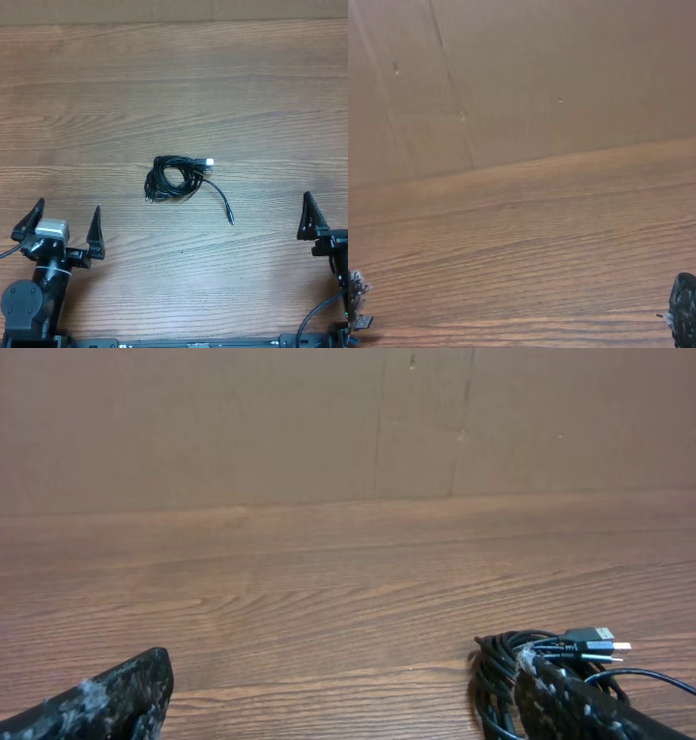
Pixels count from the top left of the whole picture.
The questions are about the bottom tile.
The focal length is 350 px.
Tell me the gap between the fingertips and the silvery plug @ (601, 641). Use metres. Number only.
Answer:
0.307
